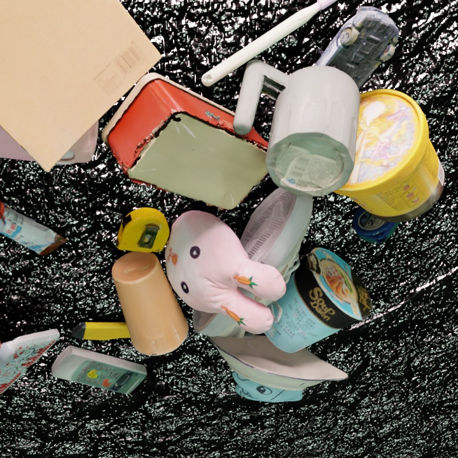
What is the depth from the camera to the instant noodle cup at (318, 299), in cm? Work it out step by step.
Edge pixels: (274, 345), (351, 269)
Physical size across the view ≈ 14.5 cm
Size in the image = √((351 − 274)² + (345 − 269)²) = 108 px
Focal length ≈ 580 px
Distance = focal length × physical size / size in the image = 580 × 14.5 / 108 = 77.9 cm
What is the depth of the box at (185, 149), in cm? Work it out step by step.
Edge pixels: (117, 109), (259, 182)
Physical size across the view ≈ 15.7 cm
Size in the image = √((259 − 117)² + (182 − 109)²) = 160 px
Distance = focal length × physical size / size in the image = 580 × 15.7 / 160 = 56.9 cm
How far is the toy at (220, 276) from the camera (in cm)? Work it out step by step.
Edge pixels: (170, 232), (273, 322)
Physical size across the view ≈ 15.7 cm
Size in the image = √((273 − 170)² + (322 − 232)²) = 137 px
Distance = focal length × physical size / size in the image = 580 × 15.7 / 137 = 66.5 cm
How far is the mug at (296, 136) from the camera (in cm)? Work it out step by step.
Edge pixels: (311, 65), (312, 196)
Physical size across the view ≈ 12.6 cm
Size in the image = √((312 − 311)² + (196 − 65)²) = 131 px
Distance = focal length × physical size / size in the image = 580 × 12.6 / 131 = 55.8 cm
